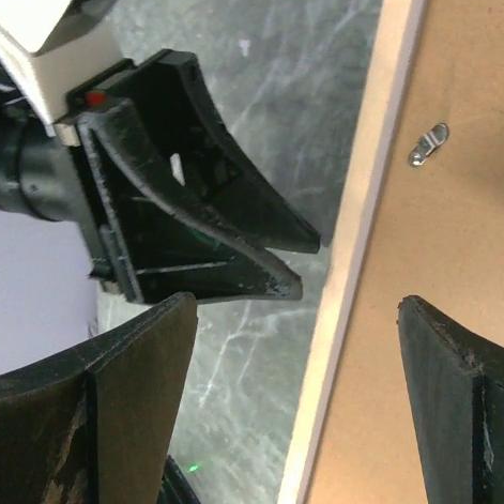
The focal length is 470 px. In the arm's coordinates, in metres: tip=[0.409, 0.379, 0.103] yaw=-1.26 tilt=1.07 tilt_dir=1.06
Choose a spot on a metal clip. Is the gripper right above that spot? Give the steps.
Metal clip: pixel (434, 137)
Spot straight below the gripper: (449, 268)
Gap right in the picture ≈ -0.008 m
Gap up in the picture ≈ 0.055 m
Picture right, in the arm's axes = (cos(yaw), sin(yaw)) = (cos(-1.26), sin(-1.26)) = (0.306, -0.952)
Picture up, in the arm's axes = (-sin(yaw), cos(yaw)) = (0.952, 0.306)
Move = gap right × picture right + gap up × picture up = -0.008 × (0.306, -0.952) + 0.055 × (0.952, 0.306) = (0.050, 0.024) m
Goal = tip + move = (0.409, 0.379) + (0.050, 0.024) = (0.459, 0.403) m
Length of the move = √(0.050² + 0.024²) = 0.055 m
Lined up (within 0.02 m)? 0.055 ≥ 0.02, so no
